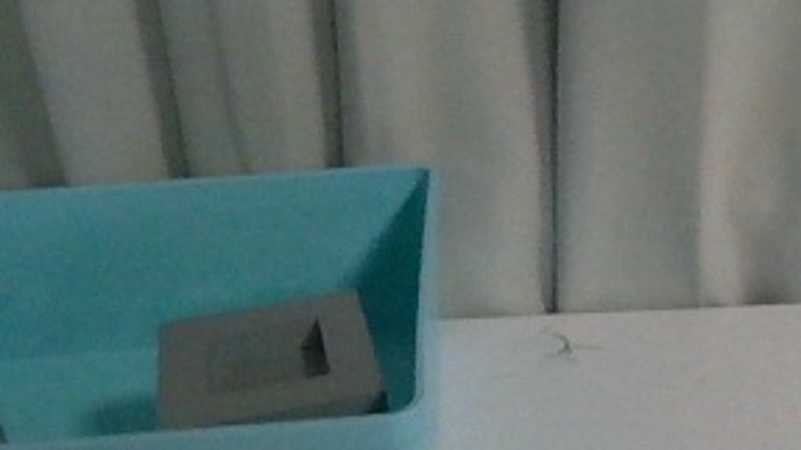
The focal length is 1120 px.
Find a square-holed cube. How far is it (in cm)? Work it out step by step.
Location: (272, 361)
Endpoints: (161, 367), (373, 351)
Apparent size = sqrt((373 - 161)^2 + (367 - 351)^2) = 213 px
True size ≈ 9.0 cm
Distance = focal length * true size / apparent size = 1120 * 9.0 / 213 = 47.3 cm
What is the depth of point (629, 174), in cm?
60.4
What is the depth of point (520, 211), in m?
0.623
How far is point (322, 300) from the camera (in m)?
0.513
